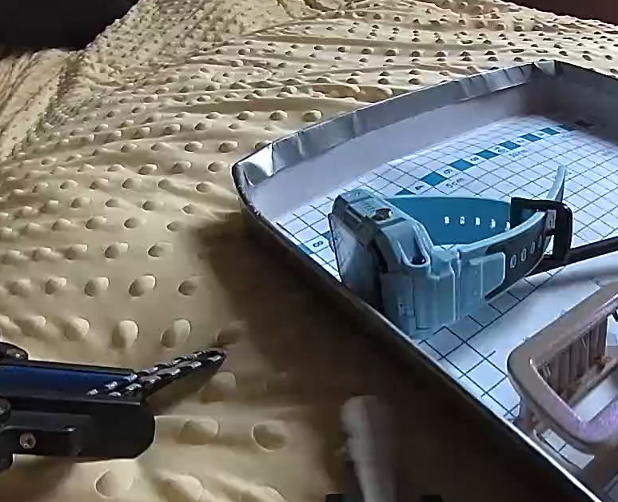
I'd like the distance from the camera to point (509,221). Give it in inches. 6.3 inches
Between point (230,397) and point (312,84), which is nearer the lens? point (230,397)
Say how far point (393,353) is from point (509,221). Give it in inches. 2.6 inches
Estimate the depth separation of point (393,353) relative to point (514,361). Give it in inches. 0.9 inches
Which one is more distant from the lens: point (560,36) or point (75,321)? point (560,36)
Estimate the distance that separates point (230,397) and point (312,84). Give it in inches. 10.4 inches
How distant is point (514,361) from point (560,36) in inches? 19.0 inches
